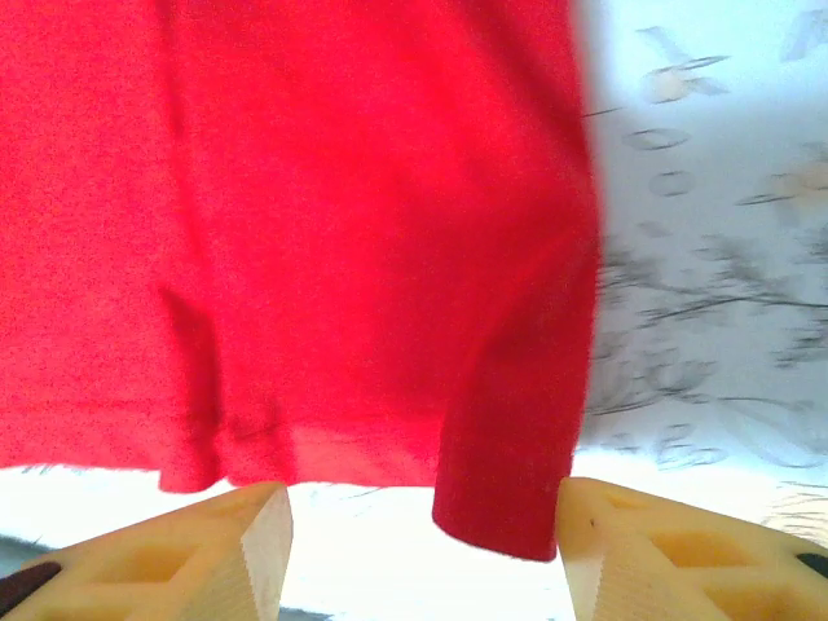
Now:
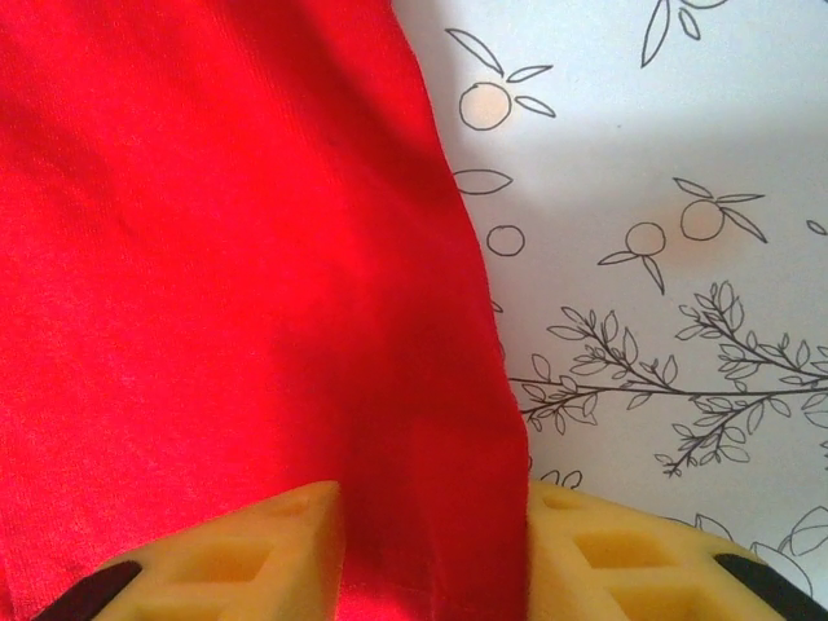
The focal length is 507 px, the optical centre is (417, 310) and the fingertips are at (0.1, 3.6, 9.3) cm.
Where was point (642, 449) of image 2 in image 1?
[764, 347]
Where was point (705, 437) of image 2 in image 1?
[818, 339]
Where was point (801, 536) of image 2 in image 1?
out of view
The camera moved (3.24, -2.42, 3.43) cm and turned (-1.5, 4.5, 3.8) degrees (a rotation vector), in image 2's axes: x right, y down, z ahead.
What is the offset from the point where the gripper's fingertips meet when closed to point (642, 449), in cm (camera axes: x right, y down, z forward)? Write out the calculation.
Same point in image 1: (764, 347)
Lens distortion: small
Without the rotation = (764, 347) rotated by (1.5, -4.5, -3.8) degrees = (709, 312)
Parallax in y = 312 - 449 = -137 px
Pixels from centre = 312 - 310 = 2 px
Depth = (focal length * move down - pixels from centre * move ahead) / parallax = (507 * (-2.42) - 2 * 3.43) / (-137) = (-1226.94 - 6.86) / (-137) = -1233.8 / (-137) = 9.0 cm
Right of the camera = (x - centre x) * depth / focal length = (642 - 417) * 9.0 / 507 = 4.0 cm
Down from the camera = (y - centre y) * depth / focal length = (449 - 310) * 9.0 / 507 = 2.5 cm
Offset = (right, down, depth) - fingertips = (4.0, 2.5, 9.0) - (0.1, 3.6, 9.3) = (3.9, -1.1, -0.3) cm
Would closing now pinch that exact spot? maybe
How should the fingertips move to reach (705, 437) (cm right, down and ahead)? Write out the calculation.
Same point in image 1: (818, 339)
Lens distortion: small
Without the rotation = (818, 339) rotated by (1.5, -4.5, -3.8) degrees = (757, 301)
Parallax in y = 301 - 437 = -136 px
Pixels from centre = 301 - 310 = -9 px
Depth = (focal length * move down - pixels from centre * move ahead) / parallax = (507 * (-2.42) - (-9) * 3.43) / (-136) = (-1226.94 - (-30.87)) / (-136) = -1196.07 / (-136) = 8.8 cm
Right of the camera = (x - centre x) * depth / focal length = (705 - 417) * 8.8 / 507 = 5.0 cm
Down from the camera = (y - centre y) * depth / focal length = (437 - 310) * 8.8 / 507 = 2.2 cm
Offset = (right, down, depth) - fingertips = (5.0, 2.2, 8.8) - (0.1, 3.6, 9.3) = (4.9, -1.4, -0.5) cm
Would closing now pinch that exact spot? maybe
